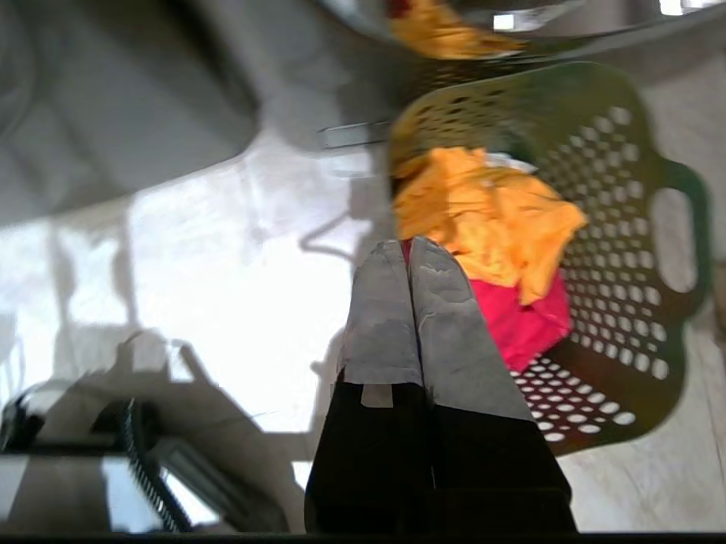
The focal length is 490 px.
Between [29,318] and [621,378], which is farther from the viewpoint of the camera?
[29,318]

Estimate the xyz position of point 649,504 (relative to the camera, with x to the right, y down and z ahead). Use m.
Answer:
(0.477, 0.386, 0.794)

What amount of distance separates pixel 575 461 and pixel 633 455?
9.7cm

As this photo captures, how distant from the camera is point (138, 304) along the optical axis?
30.82 inches

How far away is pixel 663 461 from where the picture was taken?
79.3 cm

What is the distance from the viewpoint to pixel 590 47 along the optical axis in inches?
18.40

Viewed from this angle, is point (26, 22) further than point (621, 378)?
No

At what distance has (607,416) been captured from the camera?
524 mm

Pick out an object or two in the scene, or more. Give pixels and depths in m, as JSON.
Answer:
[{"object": "basket", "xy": [636, 226], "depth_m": 0.528}]

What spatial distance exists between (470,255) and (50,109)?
0.475 meters

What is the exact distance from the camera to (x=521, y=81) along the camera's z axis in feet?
1.619

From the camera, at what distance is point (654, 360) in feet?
1.736

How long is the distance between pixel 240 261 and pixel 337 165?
22.0 cm

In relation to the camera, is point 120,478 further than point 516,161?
No

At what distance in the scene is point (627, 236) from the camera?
1.795 ft

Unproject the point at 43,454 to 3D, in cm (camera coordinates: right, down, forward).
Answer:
(-36.0, 20.6, 54.7)

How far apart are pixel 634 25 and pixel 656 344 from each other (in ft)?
1.067

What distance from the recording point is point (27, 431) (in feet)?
1.889
